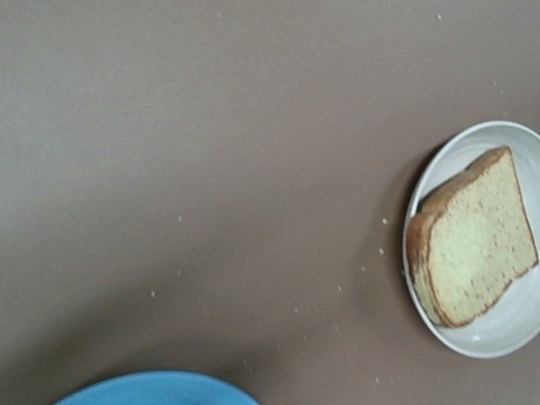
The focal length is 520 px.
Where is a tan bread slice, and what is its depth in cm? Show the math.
Pixel: (469, 237)
Endpoints: (452, 178), (486, 310)
Span in the image = √((486 − 452)² + (310 − 178)²) = 136 px
Physical span ≈ 11.4 cm
Distance = focal length × physical span ÷ span in the image = 520 × 11.4 ÷ 136 = 43.6 cm
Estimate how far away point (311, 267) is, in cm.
38.0
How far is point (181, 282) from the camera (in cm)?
33.4
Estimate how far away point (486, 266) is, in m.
0.423
